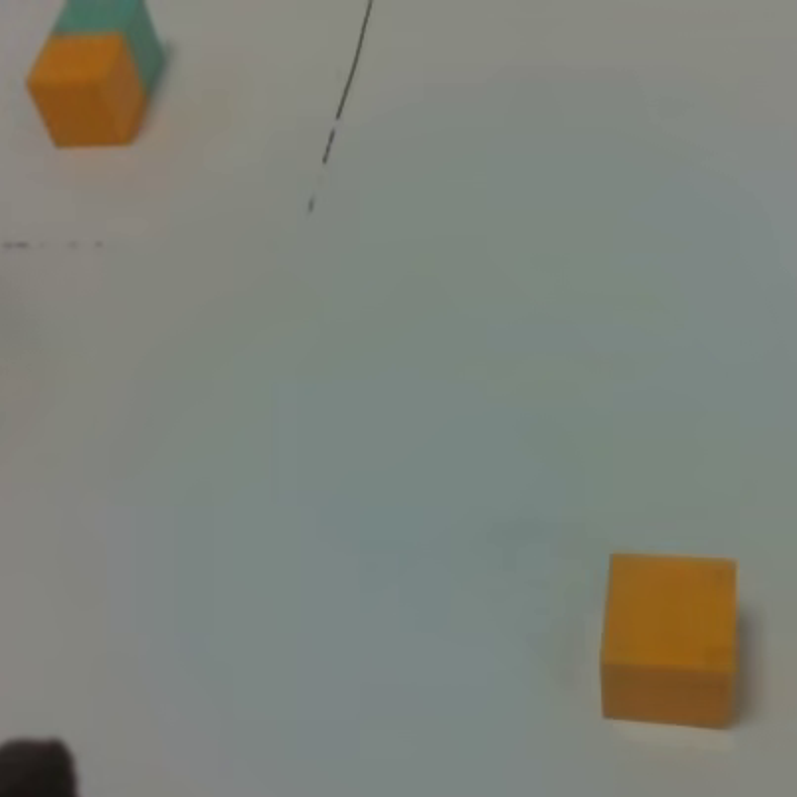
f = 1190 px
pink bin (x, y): can't see any pink bin
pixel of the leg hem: not visible
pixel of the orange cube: (669,637)
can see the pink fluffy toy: no
